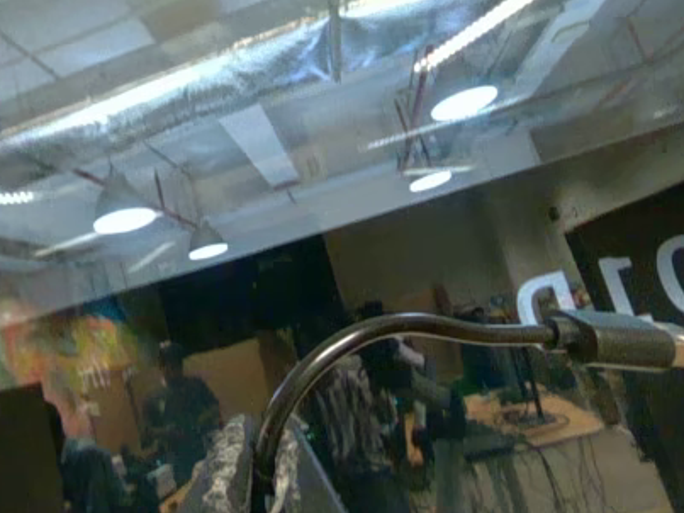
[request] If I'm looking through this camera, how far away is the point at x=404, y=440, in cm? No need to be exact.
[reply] About 66 centimetres.
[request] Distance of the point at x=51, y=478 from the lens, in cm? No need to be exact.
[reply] I'd estimate 80 centimetres.
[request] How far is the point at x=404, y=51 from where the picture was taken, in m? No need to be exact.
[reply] Its depth is about 0.70 metres.
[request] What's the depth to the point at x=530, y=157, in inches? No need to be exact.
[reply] Close to 26 inches.
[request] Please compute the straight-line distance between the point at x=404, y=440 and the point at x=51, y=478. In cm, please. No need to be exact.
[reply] Somewhere around 55 centimetres.
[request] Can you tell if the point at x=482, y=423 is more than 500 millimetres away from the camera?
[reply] Yes
